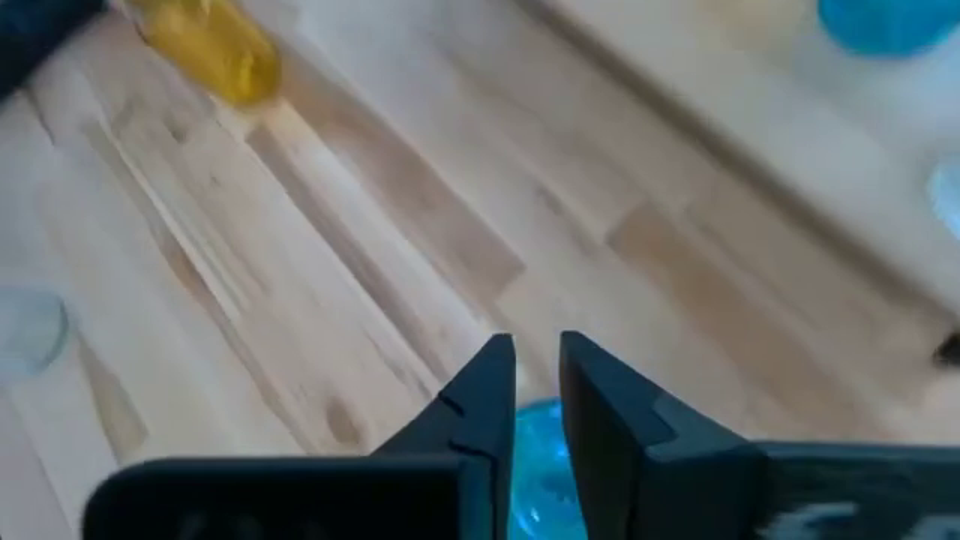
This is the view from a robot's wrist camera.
the yellow vase distance (gripper tips) ... 14 inches
